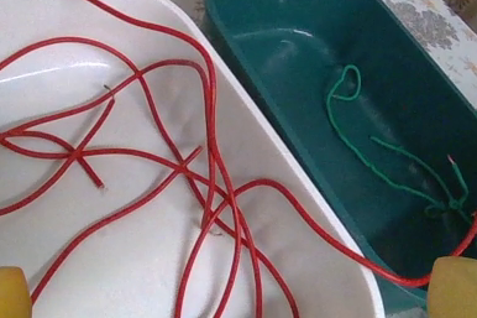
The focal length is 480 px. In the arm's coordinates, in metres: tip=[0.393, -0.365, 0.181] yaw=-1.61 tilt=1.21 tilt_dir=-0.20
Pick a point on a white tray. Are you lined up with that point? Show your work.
White tray: pixel (329, 281)
Where the gripper would land if lowered vertically: below the image
Gap right in the image ≈ 0.099 m
Gap up in the image ≈ 0.056 m
Image right, in the arm's axes = (cos(yaw), sin(yaw)) = (cos(-1.61), sin(-1.61)) = (-0.039, -0.999)
Image up, in the arm's axes = (-sin(yaw), cos(yaw)) = (0.999, -0.039)
Move = gap right × image right + gap up × image up = 0.099 × (-0.039, -0.999) + 0.056 × (0.999, -0.039) = (0.052, -0.101) m
Goal = tip + move = (0.393, -0.365) + (0.052, -0.101) = (0.445, -0.466) m
Length of the move = √(0.052² + (-0.101)²) = 0.114 m
Lined up (within 0.02 m)? 0.114 ≥ 0.02, so no
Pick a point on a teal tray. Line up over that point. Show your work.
Teal tray: pixel (277, 17)
Where the gripper would land if lowered vertically: below the image
Gap right in the image ≈ 0.100 m
Gap up in the image ≈ 0.280 m
Image right, in the arm's axes = (cos(yaw), sin(yaw)) = (cos(-1.61), sin(-1.61)) = (-0.039, -0.999)
Image up, in the arm's axes = (-sin(yaw), cos(yaw)) = (0.999, -0.039)
Move = gap right × image right + gap up × image up = 0.100 × (-0.039, -0.999) + 0.280 × (0.999, -0.039) = (0.276, -0.111) m
Goal = tip + move = (0.393, -0.365) + (0.276, -0.111) = (0.669, -0.476) m
Length of the move = √(0.276² + (-0.111)²) = 0.297 m
Already lined up (within 0.02 m)? 0.297 ≥ 0.02, so no
